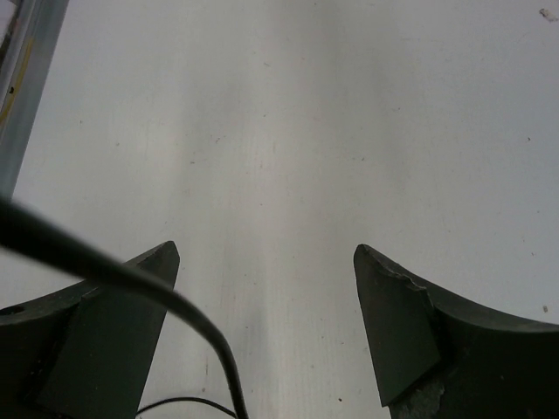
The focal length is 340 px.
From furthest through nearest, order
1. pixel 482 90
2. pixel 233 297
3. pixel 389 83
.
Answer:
pixel 482 90, pixel 389 83, pixel 233 297

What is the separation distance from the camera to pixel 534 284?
339 millimetres

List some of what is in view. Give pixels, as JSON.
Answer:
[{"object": "thin black cable", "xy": [132, 279]}]

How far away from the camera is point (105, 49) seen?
0.329 meters

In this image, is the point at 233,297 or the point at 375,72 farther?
the point at 375,72

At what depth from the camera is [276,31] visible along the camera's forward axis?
15.22 inches

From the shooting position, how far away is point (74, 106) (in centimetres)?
30.1

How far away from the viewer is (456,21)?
46.9 cm

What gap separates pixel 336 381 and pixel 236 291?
10.6cm

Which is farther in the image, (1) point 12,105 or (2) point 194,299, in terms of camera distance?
(1) point 12,105

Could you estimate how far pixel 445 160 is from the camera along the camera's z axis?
37.2cm

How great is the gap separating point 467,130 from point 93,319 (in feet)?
1.408

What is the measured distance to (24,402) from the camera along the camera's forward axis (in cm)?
6.4

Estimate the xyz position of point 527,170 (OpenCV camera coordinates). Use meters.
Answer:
(0.289, -0.051, 0.394)

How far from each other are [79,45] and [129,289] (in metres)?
0.324

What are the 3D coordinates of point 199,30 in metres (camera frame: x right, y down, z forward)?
(-0.086, -0.198, 0.363)

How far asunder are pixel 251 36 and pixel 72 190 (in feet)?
0.808

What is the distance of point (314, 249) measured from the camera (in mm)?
301
